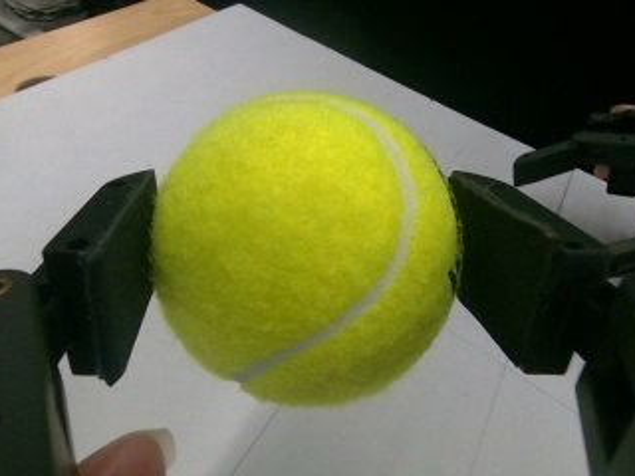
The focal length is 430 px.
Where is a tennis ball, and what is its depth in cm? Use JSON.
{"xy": [304, 233], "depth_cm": 7.9}
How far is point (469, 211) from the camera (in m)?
0.10
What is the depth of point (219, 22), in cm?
46.6
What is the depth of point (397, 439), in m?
0.21
